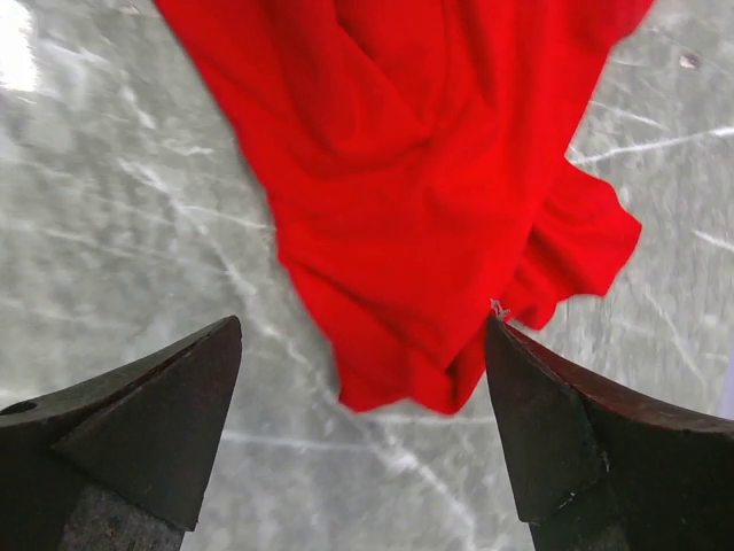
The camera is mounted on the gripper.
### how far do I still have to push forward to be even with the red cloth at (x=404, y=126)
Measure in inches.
3.2

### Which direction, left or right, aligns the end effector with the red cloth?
right

